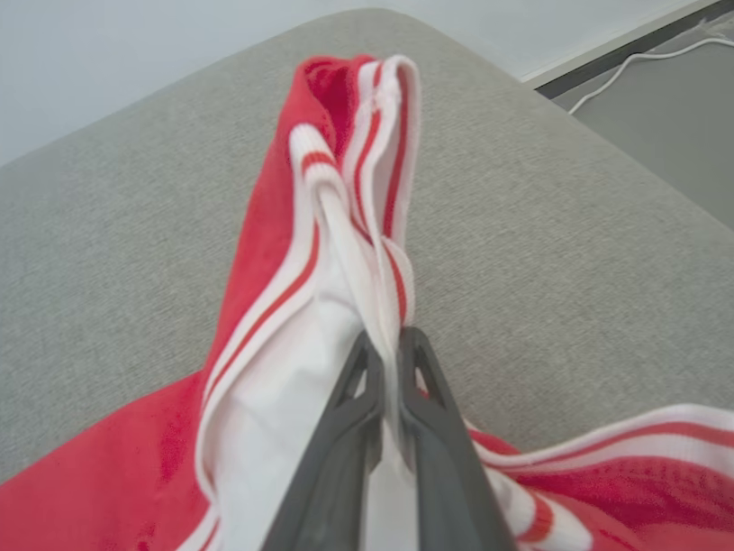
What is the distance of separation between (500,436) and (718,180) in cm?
75.4

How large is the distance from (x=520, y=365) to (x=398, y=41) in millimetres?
293

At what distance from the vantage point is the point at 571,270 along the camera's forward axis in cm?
20.4

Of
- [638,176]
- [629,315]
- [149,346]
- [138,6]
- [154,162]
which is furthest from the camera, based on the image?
[138,6]

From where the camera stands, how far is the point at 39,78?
433 mm

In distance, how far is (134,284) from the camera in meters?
0.234

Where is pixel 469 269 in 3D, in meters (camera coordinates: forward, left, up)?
(0.211, -0.050, 0.003)

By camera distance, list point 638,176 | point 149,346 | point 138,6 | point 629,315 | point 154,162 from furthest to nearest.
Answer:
point 138,6, point 154,162, point 638,176, point 149,346, point 629,315

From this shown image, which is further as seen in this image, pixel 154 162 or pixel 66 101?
pixel 66 101

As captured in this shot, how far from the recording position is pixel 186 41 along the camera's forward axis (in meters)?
0.470

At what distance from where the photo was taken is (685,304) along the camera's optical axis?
186 millimetres

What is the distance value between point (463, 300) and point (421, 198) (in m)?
0.068

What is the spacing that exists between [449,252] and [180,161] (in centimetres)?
19.0

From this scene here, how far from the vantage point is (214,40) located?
482mm

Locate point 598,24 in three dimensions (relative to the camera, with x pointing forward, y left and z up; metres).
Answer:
(0.725, -0.394, 0.428)

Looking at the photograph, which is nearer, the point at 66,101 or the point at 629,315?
the point at 629,315

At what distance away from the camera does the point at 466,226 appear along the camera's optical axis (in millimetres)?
228

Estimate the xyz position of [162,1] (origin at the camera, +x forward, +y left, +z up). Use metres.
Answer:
(0.439, 0.195, 0.262)

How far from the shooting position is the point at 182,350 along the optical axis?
0.204 metres

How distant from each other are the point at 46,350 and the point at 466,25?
620 mm

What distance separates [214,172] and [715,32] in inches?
43.45

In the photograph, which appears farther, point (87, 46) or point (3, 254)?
point (87, 46)

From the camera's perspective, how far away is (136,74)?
0.469 metres
